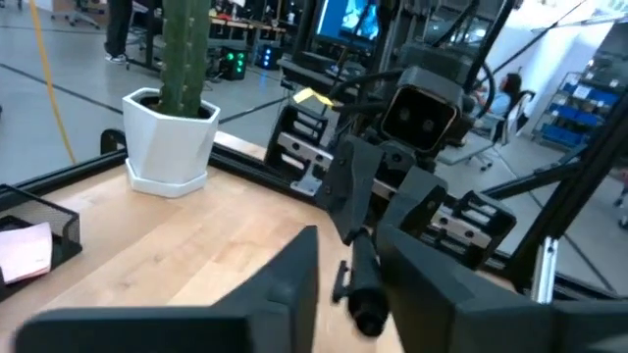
If the wrist turned the camera toward the white plant pot at (169,140), would it be turning right or left? Format: JSON
Answer:
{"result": "left"}
Of the two upright gridlines in a rule-of-thirds overlay, which one, right or left, is closer to the black organizer at (26,211)? Format: JSON
Answer:
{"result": "left"}
Of the two sideways gaps around the black organizer at (26,211), is the gap to the left border the smaller one? Format: JSON
Answer:
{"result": "yes"}
Ignoring the half of the frame that the white plant pot at (169,140) is in, which half remains to look at, left or right? Format: JSON
Answer:
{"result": "right"}
